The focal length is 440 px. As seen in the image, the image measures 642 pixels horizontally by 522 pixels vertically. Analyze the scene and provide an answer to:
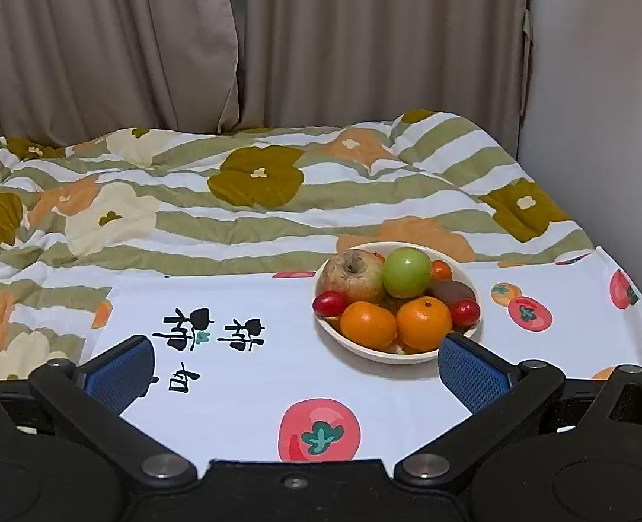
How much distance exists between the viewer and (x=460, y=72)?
1456 millimetres

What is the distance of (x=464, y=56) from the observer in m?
1.42

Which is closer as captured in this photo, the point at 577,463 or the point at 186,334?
the point at 577,463

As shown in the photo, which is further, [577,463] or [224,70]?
[224,70]

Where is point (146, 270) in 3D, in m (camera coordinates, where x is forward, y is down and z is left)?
(0.890, 0.023, 0.369)

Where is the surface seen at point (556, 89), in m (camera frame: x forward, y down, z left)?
(1.236, -0.552, -0.792)

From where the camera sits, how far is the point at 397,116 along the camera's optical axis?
5.039 feet

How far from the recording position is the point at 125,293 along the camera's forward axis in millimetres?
550

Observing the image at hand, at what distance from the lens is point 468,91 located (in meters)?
1.50

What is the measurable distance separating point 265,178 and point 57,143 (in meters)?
0.95

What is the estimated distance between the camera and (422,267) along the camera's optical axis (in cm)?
46.1

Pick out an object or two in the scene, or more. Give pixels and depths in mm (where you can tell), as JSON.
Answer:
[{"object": "reddish apple", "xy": [353, 274], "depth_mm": 486}, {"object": "cream bowl", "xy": [471, 325]}, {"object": "white fruit-print cloth", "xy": [243, 396], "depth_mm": 428}, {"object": "striped flower quilt", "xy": [243, 194], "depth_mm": 1103}, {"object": "green apple", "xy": [407, 271], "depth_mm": 459}]

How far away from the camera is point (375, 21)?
1.32 m

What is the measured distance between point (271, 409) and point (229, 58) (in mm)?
1115

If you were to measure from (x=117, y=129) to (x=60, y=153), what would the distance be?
9.65 inches

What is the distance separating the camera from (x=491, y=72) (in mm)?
1442

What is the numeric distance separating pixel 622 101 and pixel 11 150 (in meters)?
1.91

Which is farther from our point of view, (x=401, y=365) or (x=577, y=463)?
(x=401, y=365)
